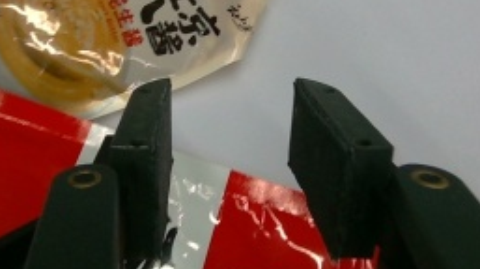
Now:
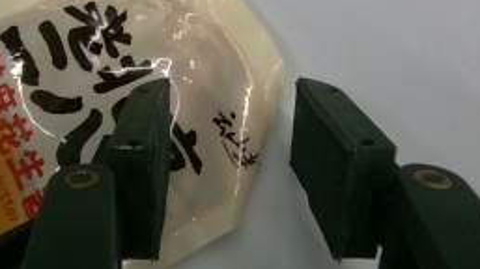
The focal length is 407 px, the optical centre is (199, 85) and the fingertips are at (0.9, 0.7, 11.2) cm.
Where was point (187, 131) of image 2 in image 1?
[211, 16]
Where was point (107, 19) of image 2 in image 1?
out of view
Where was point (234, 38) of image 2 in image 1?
out of view
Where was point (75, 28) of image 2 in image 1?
out of view
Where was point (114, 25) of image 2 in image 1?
out of view
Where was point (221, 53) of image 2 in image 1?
out of view
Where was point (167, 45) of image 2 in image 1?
out of view
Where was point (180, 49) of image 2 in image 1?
out of view
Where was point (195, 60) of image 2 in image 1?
out of view
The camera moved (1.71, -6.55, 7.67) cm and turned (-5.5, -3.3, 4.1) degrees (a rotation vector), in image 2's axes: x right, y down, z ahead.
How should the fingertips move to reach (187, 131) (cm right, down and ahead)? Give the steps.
Match in image 1: (211, 16)
Lens distortion: small
Without the rotation = (211, 16) rotated by (5.5, 3.3, -4.1) degrees = (229, -27)
Disparity in y = -27 - 131 = -158 px
Pixels from centre = -27 - 85 = -112 px
Depth = (focal length · move down - pixels from centre · move ahead) / disparity = (407 · (-6.55) - (-112) · 7.67) / (-158) = (-2665.85 - (-859.04)) / (-158) = -1806.81 / (-158) = 11.4 cm
Right of the camera = (x - centre x) · depth / focal length = (187 - 199) · 11.4 / 407 = -0.3 cm
Down from the camera = (y - centre y) · depth / focal length = (131 - 85) · 11.4 / 407 = 1.3 cm
From the fingertips = (right, down, depth) - fingertips = (-0.3, 1.3, 11.4) - (0.9, 0.7, 11.2) = (-1.2, 0.6, 0.2) cm
Between the fingers? yes
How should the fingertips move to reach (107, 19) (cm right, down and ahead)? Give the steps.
Match in image 1: out of view, so can't triangulate
Estimated depth ≈ 12.0 cm
Right of the camera = (x - centre x) · depth / focal length = (107 - 199) · 12.0 / 407 = -2.7 cm
Down from the camera = (y - centre y) · depth / focal length = (19 - 85) · 12.0 / 407 = -1.9 cm
From the fingertips = (right, down, depth) - fingertips = (-2.7, -1.9, 12.0) - (0.9, 0.7, 11.2) = (-3.6, -2.6, 0.8) cm
Between the fingers? no
